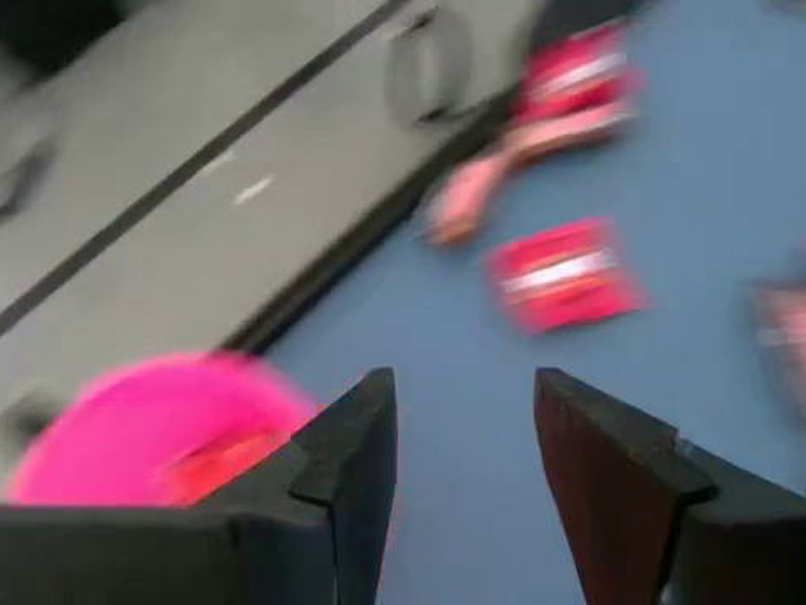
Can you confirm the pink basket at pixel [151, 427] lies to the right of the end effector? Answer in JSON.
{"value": false}
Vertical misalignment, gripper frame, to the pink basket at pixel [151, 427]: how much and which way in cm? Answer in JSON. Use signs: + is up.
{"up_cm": -10.4}
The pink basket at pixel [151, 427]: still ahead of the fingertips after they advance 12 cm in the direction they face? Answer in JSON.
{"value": true}
